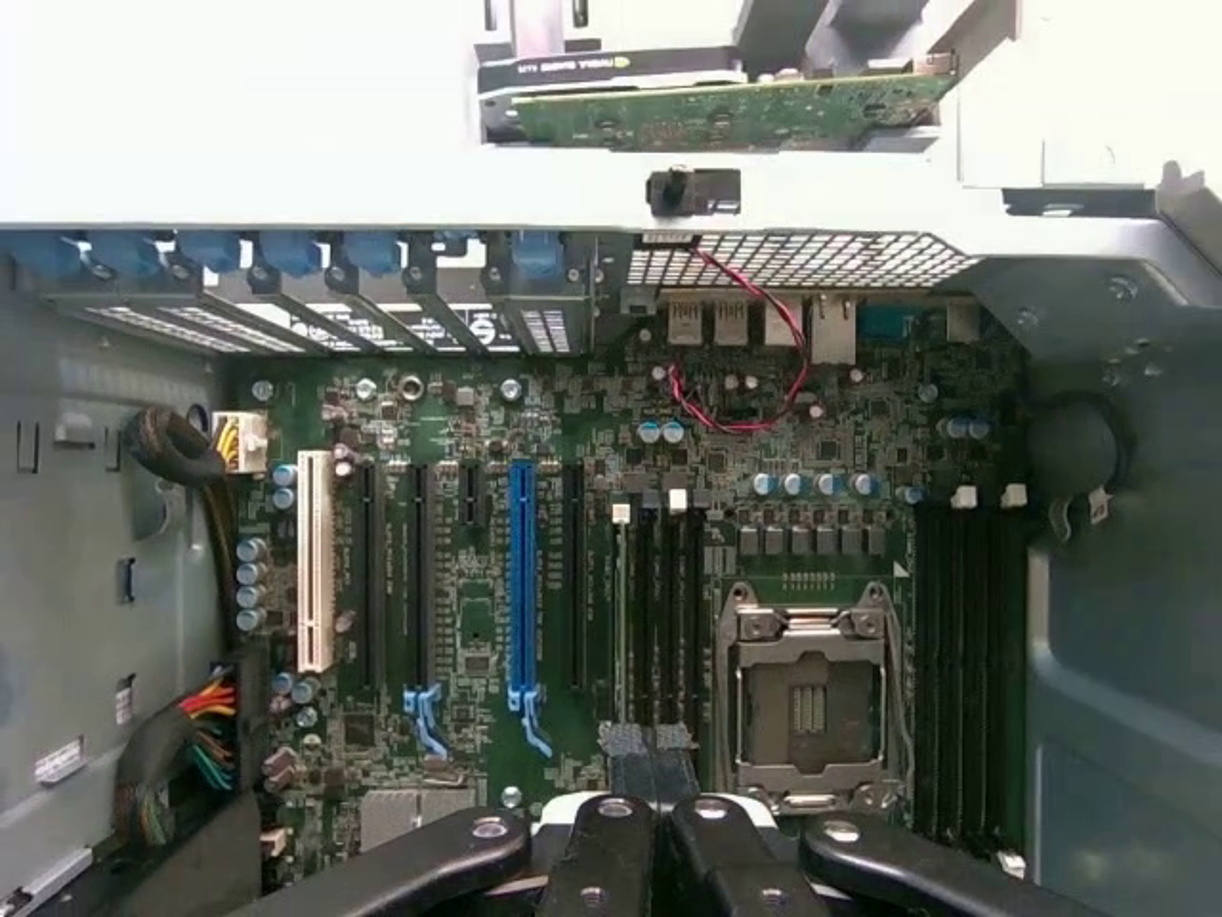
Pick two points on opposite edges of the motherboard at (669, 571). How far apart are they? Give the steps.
Physical size ~ 27.1 cm
Edge pixels: (246, 616), (915, 546)
Apparent size = sqrt((915 - 246)**2 + (616 - 546)**2) = 673 px
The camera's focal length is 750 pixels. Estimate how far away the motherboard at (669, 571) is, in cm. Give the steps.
Depth = focal length * physical size / apparent size = 750 * 27.1 / 673 = 30.2 cm
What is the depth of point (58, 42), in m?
0.313
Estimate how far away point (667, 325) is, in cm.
30.3
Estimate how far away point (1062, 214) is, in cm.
17.6
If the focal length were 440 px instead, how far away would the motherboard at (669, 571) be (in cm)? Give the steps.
Depth = focal length * physical size / apparent size = 440 * 27.1 / 673 = 17.7 cm
